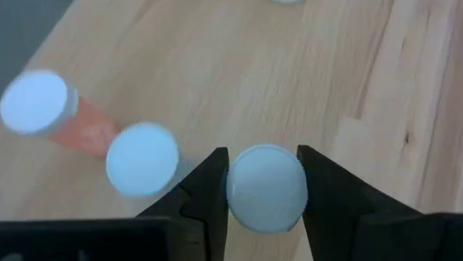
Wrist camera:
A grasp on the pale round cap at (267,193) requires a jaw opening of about 2.4 centimetres.
